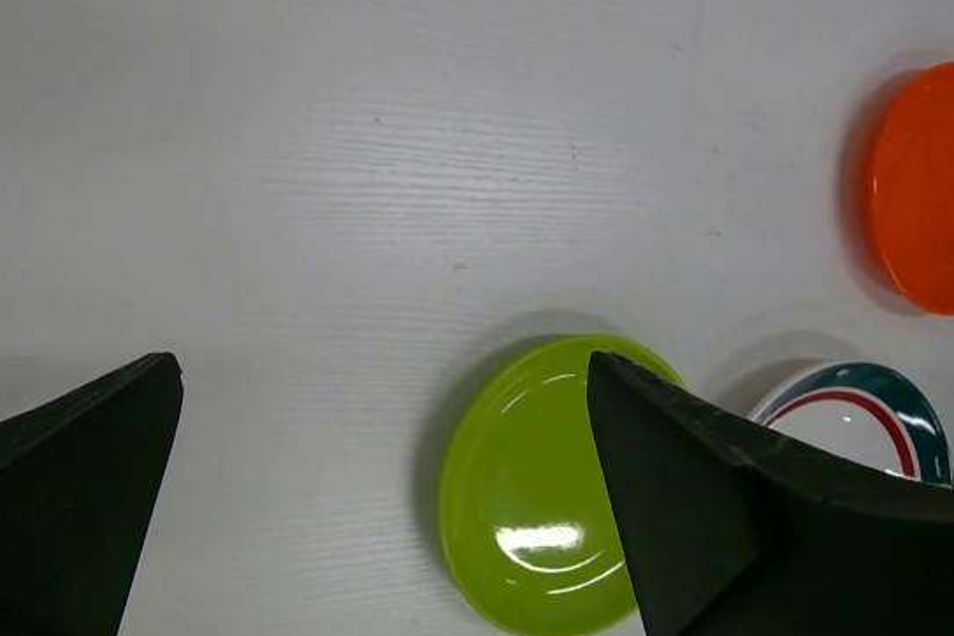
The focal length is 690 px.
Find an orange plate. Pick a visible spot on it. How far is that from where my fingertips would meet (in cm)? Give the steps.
Where the fingertips would meet: pixel (378, 367), depth: about 14.9 cm
Orange plate: pixel (917, 151), depth: about 40.8 cm
Forward = object depth - fingertip depth = 40.8 - 14.9 = 25.9 cm
Right of the fingertips: about 31.3 cm
Down from the fingertips: about -10.1 cm
Distance = sqrt(forward^2 + right^2 + down^2) = sqrt(25.9^2 + 31.3^2 + (-10.1)^2) = 41.9 cm
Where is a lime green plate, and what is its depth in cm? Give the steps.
Position in the image: (527, 524)
Opposite edges: (520, 634), (578, 337)
Size in pixels = sqrt((578 - 520)^2 + (634 - 337)^2) = 303 px
Real size: about 14.6 cm
Distance from the camera = focal length * real size / size in pixels = 690 * 14.6 / 303 = 33.2 cm
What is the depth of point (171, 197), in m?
0.274
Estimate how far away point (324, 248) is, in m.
0.296
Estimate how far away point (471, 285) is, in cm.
32.1
